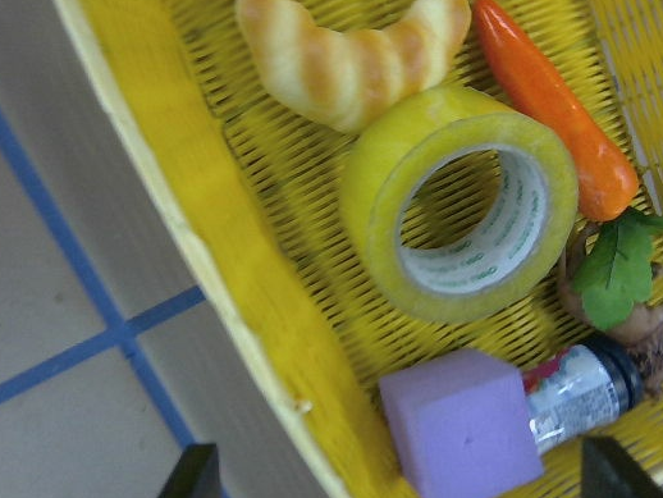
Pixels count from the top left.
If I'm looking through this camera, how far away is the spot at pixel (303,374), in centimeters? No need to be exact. 30
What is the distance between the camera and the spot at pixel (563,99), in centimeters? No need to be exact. 31
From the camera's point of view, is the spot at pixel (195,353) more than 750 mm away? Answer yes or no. no
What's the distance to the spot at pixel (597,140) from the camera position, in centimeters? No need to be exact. 32
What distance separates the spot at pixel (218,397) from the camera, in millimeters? 346
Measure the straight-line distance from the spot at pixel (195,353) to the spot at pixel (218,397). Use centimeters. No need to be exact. 3
